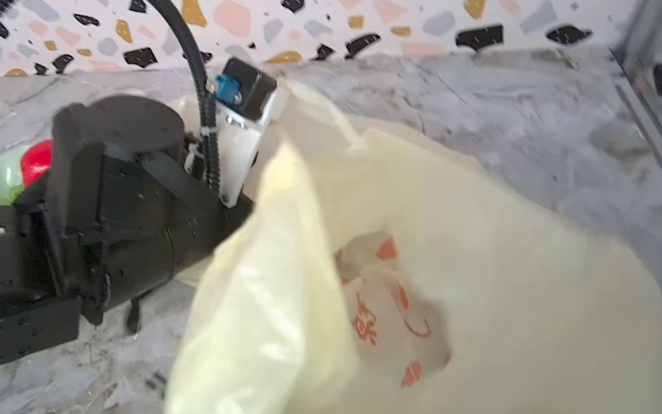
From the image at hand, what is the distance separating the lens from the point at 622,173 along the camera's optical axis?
0.537m

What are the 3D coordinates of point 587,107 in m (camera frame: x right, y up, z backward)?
(0.266, 0.107, -0.591)

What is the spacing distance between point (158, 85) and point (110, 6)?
137 millimetres

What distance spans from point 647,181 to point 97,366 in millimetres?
546

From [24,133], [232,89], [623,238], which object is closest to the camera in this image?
[232,89]

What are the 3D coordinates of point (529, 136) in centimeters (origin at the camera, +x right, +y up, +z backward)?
(20.2, 7.6, -56.7)

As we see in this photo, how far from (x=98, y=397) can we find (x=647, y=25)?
0.714 meters

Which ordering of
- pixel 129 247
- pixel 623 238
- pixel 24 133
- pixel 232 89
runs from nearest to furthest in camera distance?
pixel 129 247
pixel 232 89
pixel 623 238
pixel 24 133

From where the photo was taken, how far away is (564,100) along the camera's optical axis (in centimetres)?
59.7

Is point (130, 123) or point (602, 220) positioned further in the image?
point (602, 220)

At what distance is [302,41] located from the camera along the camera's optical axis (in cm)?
66.2

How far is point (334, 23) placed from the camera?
0.644 metres

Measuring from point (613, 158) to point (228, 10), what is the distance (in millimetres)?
473

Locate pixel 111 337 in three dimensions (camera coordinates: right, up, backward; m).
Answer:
(-0.215, -0.122, -0.417)

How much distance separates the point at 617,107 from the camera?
590mm

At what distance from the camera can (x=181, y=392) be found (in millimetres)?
73

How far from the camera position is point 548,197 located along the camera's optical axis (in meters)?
0.518

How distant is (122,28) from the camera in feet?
2.078

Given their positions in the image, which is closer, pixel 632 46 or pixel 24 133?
pixel 24 133

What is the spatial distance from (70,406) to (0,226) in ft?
0.762

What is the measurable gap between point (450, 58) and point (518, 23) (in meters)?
0.089

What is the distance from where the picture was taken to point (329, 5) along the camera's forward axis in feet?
2.047

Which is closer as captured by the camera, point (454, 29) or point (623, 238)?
point (623, 238)
